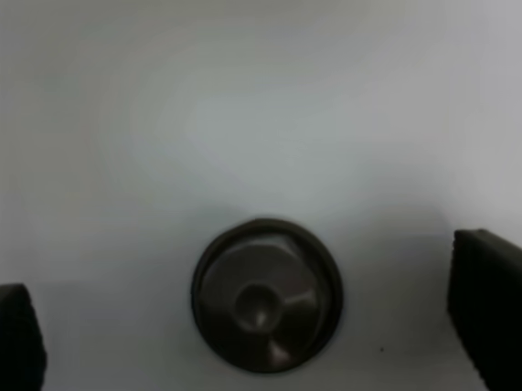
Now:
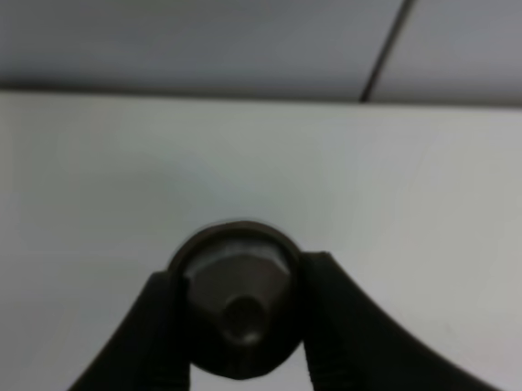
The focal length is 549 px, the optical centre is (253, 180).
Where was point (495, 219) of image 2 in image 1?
out of view
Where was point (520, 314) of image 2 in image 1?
out of view
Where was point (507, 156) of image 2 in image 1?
out of view
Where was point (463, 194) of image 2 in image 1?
out of view
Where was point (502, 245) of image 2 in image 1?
out of view
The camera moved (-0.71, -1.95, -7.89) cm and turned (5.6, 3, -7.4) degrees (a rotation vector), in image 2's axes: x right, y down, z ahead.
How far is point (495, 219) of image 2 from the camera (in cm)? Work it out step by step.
Same point in image 1: out of view, so can't triangulate
Estimated depth ≈ 24.0 cm
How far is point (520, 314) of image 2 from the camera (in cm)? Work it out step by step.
Same point in image 1: out of view, so can't triangulate
Estimated depth ≈ 22.3 cm
